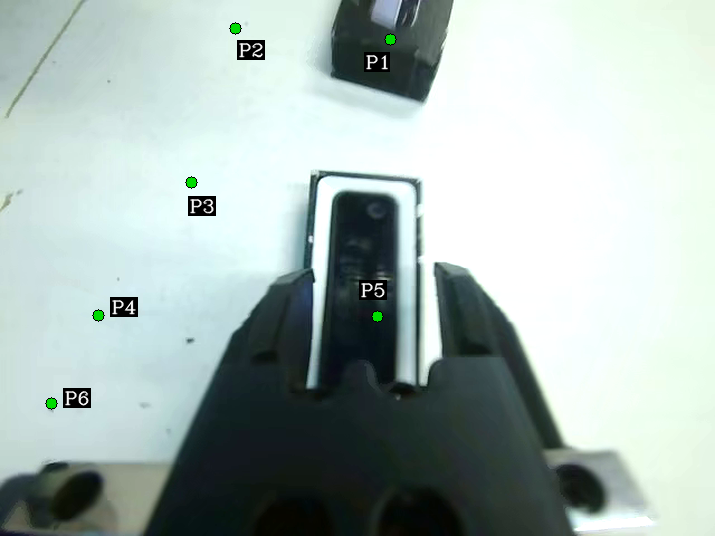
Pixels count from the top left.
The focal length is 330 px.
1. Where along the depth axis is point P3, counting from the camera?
157 mm.
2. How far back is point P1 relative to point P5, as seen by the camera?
25 mm.
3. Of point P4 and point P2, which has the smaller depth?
Point P4.
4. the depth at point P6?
130 mm.
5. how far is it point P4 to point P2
164 mm.
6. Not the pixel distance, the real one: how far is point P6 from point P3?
109 mm.
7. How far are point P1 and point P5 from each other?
133 mm.
